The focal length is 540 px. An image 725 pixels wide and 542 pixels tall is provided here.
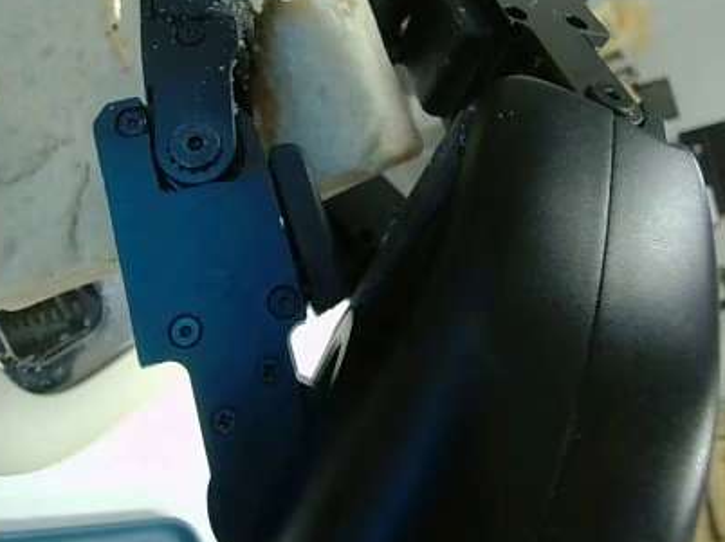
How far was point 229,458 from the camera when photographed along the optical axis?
0.236ft

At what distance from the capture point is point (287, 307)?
7.3 cm

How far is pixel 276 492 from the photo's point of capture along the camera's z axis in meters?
0.071

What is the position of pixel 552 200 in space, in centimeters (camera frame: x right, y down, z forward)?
(2.2, -0.8, 6.3)

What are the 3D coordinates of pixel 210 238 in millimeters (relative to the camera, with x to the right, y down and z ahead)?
(-20, -4, 71)

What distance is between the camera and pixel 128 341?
0.183m

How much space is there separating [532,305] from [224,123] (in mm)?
45

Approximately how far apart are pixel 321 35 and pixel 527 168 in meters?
0.043

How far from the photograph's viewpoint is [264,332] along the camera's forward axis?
0.072 m

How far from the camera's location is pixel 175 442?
360 mm

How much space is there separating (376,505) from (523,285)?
0.088 ft

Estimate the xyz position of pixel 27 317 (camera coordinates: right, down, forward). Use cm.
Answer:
(-9.8, 1.4, 15.5)

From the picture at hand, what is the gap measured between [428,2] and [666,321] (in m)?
0.072

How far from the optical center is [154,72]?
69 mm

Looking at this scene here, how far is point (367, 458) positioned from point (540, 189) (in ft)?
0.115

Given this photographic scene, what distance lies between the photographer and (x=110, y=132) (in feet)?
0.228

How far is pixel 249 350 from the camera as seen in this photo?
0.072m
